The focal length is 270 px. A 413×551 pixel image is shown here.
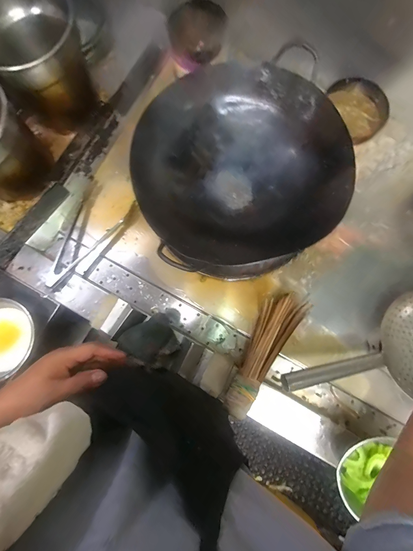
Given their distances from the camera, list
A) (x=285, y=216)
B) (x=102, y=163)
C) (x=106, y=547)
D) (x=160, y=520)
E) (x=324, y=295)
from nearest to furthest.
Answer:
(x=106, y=547), (x=160, y=520), (x=285, y=216), (x=324, y=295), (x=102, y=163)

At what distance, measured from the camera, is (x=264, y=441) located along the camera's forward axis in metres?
1.330

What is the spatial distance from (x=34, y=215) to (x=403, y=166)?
981 millimetres

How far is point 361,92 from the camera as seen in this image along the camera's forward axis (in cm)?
67.0

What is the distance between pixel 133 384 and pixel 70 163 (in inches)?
23.36

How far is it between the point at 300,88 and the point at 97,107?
1.751 feet

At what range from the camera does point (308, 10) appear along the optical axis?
0.690 meters

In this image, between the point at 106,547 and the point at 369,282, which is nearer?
the point at 106,547

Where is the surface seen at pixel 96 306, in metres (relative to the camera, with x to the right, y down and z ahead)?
(-0.264, 0.073, 0.650)

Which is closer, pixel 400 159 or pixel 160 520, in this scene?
pixel 160 520

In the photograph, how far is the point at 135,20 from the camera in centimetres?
78.9

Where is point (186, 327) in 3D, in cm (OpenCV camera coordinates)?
(-4.9, 12.8, 66.8)

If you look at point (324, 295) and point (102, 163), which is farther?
point (102, 163)

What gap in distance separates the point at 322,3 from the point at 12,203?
3.104ft

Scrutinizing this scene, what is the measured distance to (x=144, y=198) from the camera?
543 millimetres

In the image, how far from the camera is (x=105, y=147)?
0.755 metres

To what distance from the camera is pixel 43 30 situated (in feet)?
2.141

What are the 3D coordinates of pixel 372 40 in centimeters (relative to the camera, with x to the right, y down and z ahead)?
(42.6, -60.3, 69.5)

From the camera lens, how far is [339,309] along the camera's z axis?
0.677 meters

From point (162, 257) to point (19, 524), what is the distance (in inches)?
14.82

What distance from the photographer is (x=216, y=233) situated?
601mm

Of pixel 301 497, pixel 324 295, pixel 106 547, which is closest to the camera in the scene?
pixel 106 547

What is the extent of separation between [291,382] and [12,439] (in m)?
0.448
